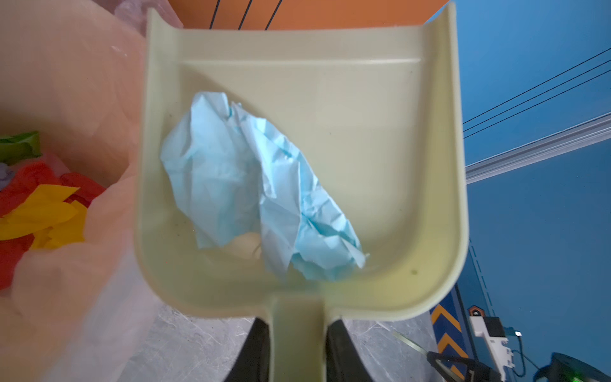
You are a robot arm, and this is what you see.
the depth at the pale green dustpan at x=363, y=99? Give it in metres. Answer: 0.099 m
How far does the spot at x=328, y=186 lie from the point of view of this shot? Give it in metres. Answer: 0.101 m
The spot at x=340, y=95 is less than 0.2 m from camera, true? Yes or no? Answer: yes
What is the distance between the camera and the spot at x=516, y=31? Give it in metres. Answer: 0.373 m
